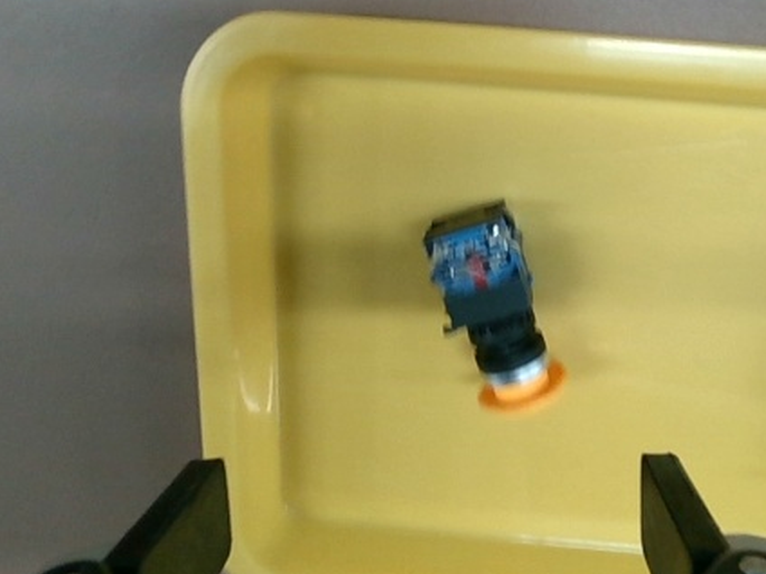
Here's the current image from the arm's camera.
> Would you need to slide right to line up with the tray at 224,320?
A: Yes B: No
B
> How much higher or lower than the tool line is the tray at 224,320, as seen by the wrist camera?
Up: 0.2 cm.
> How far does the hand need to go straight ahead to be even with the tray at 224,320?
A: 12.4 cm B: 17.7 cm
A
